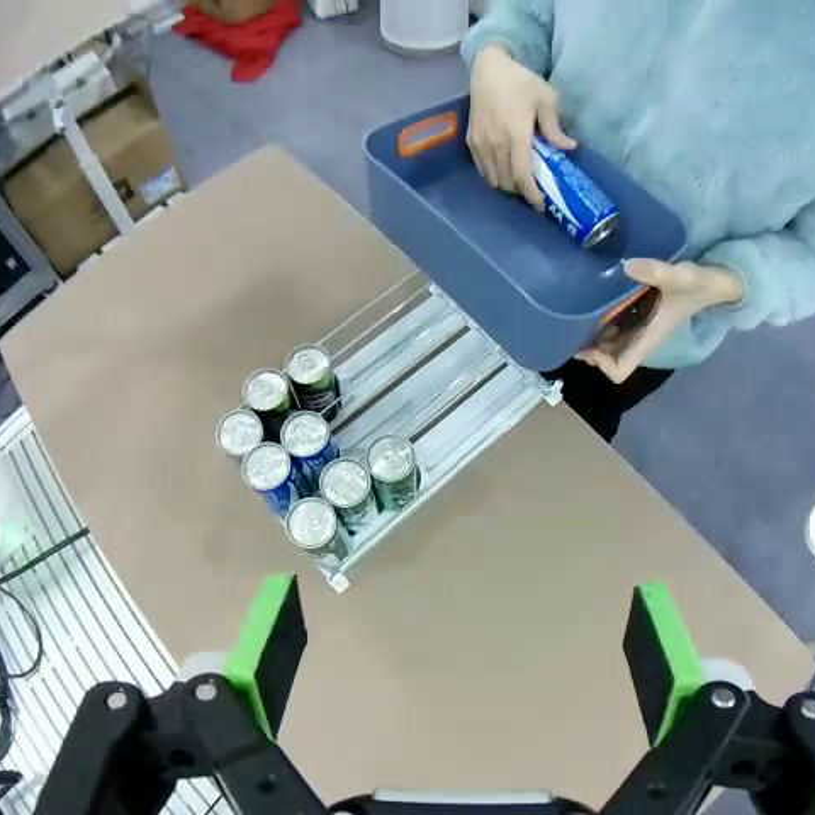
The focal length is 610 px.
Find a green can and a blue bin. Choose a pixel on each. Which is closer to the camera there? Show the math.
Green can: at (391, 457), depth: about 61.6 cm
Blue bin: at (522, 306), depth: about 49.9 cm
Comparison: 49.9 < 61.6
Answer: blue bin
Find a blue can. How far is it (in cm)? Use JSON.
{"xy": [576, 202], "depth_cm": 57.7}
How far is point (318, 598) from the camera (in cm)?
69.3
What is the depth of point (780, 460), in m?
1.768
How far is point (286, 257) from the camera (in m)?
0.877
